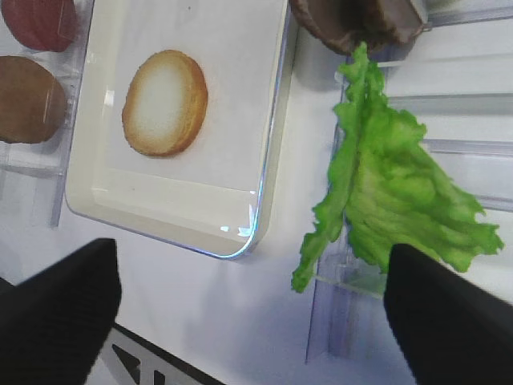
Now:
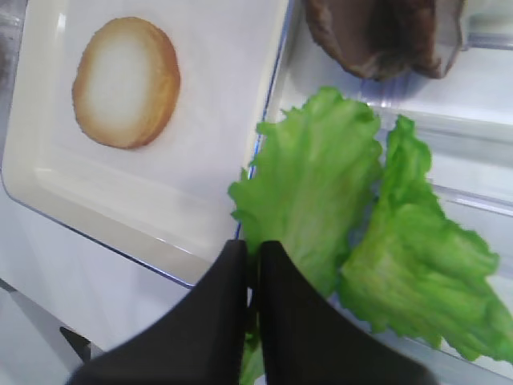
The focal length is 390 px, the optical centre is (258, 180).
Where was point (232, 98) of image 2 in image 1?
[250, 100]
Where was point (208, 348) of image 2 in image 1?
on the gripper
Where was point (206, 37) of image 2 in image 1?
[226, 56]
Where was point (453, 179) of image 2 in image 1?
[432, 131]
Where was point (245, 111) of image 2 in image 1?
[261, 108]
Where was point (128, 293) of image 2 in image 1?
[172, 282]
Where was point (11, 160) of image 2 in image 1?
[73, 181]
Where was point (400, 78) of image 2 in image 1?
[381, 59]
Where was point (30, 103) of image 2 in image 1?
[88, 133]
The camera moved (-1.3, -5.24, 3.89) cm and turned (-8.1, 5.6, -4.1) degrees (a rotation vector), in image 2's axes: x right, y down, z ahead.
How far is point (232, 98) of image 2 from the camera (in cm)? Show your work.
In image 1: (250, 100)
Lens distortion: small
Corrected for the turn = (250, 100) rotated by (8.1, -5.6, 4.1) degrees = (219, 38)
Parallax in y = 38 - 98 = -60 px
Pixels from centre = 38 - 180 = -142 px
Depth = (focal length × move down - pixels from centre × move ahead) / parallax = (390 × (-5.24) - (-142) × 3.89) / (-60) = (-2043.6 - (-552.38)) / (-60) = -1491.22 / (-60) = 24.9 cm
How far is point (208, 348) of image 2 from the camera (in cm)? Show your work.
In image 1: it moves with the camera, so can't triangulate
Depth ≈ 6.2 cm
